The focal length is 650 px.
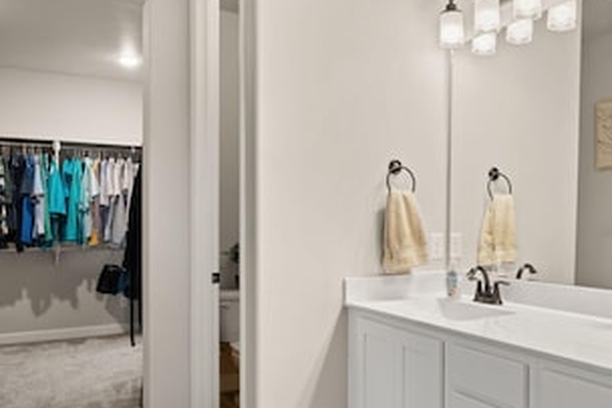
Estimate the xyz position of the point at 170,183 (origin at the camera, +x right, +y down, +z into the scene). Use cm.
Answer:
(-68, -10, 347)

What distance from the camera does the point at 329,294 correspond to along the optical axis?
2.65 metres

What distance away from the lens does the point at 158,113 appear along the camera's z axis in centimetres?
344

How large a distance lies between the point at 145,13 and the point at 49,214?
331cm

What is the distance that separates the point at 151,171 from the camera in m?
3.44

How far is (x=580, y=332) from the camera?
1920 mm

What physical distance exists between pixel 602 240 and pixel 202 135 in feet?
6.73

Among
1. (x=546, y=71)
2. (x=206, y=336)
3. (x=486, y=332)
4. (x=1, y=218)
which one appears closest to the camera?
(x=486, y=332)

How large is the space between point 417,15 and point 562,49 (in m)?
0.73

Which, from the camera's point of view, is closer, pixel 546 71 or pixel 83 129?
pixel 546 71

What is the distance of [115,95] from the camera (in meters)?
6.91

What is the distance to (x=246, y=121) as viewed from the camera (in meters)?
2.63

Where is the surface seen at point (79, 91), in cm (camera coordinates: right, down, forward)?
(-218, -110, 676)

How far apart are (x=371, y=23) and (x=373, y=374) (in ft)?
4.75

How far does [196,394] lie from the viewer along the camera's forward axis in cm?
342

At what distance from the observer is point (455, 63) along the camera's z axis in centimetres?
288

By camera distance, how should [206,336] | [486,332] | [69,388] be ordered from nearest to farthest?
[486,332] → [206,336] → [69,388]

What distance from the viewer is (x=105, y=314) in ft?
22.7

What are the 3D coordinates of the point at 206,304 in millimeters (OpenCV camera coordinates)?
(-496, 518, 3421)

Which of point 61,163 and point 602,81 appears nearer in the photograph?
point 602,81

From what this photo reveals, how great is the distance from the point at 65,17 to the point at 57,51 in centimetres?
101

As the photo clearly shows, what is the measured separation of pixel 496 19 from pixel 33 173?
15.9 ft

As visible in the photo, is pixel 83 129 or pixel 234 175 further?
pixel 83 129
